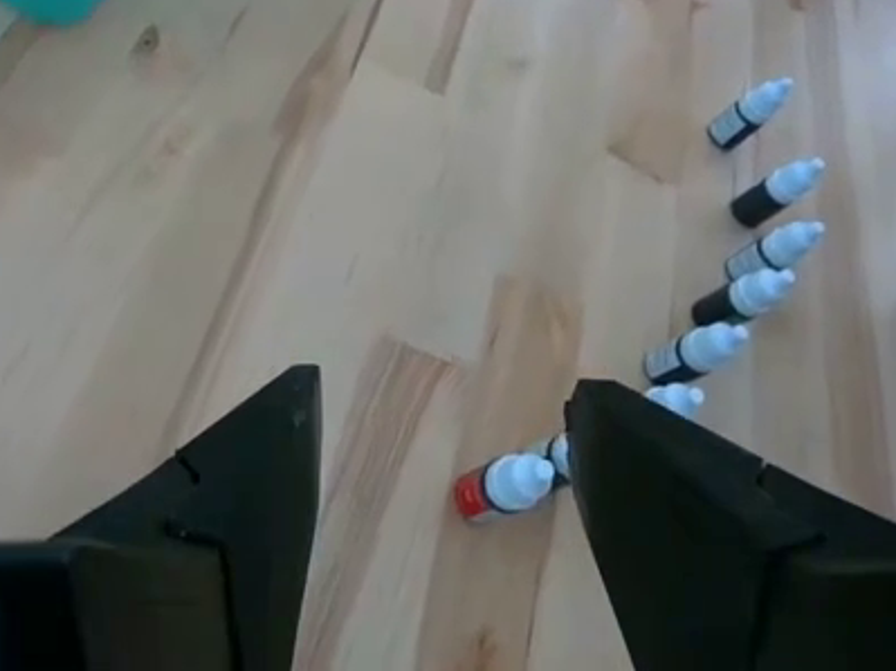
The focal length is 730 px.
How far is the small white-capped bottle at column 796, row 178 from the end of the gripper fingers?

0.309 meters, roughly.

